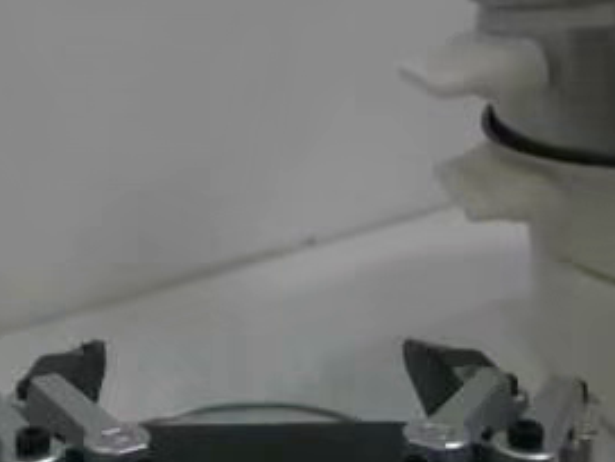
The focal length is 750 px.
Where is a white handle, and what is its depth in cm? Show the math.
Pixel: (484, 66)
Opposite edges: (422, 62), (548, 72)
Size in the image = √((548 - 422)² + (72 - 62)²) = 126 px
Actual size ≈ 5.7 cm
Distance = focal length · actual size / size in the image = 750 · 5.7 / 126 = 33.9 cm
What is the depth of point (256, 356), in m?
0.532
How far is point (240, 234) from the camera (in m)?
0.700
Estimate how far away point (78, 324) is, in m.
0.678
